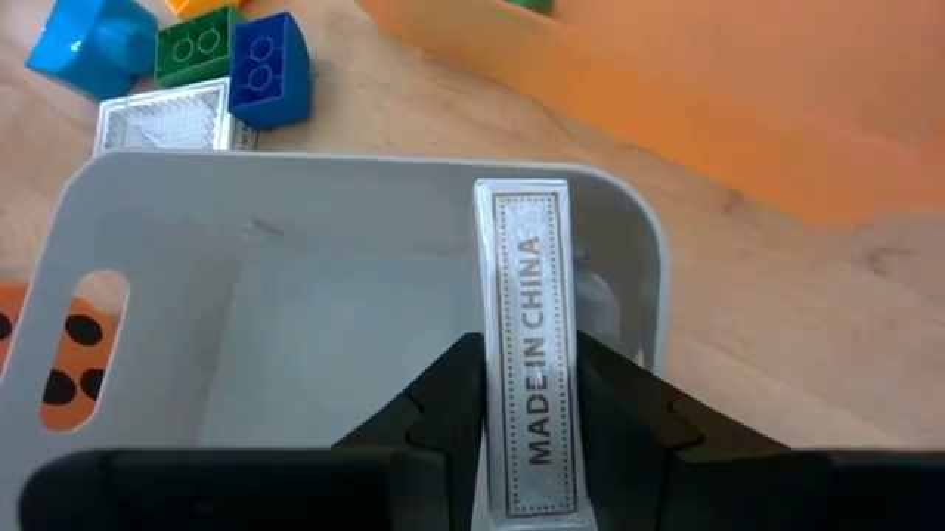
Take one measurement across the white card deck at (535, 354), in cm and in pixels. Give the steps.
Actual size ≈ 1.8 cm
Endpoints: (486, 357), (576, 352)
Size in the image = √((576 - 486)² + (357 - 352)²) = 90 px
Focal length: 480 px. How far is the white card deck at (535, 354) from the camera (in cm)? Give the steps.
Depth = focal length × actual size / size in the image = 480 × 1.8 / 90 = 9.6 cm
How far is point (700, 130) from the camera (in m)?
0.184
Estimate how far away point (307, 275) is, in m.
0.219
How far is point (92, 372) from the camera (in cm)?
21.4
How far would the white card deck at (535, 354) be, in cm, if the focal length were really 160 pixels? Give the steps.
Depth = focal length × actual size / size in the image = 160 × 1.8 / 90 = 3.2 cm
